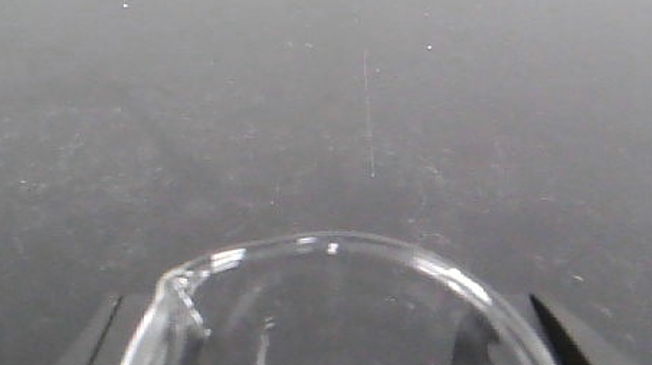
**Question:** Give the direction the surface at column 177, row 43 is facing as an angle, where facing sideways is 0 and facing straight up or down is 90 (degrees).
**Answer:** 90 degrees

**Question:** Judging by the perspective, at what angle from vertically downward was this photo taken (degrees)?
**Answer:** 49 degrees

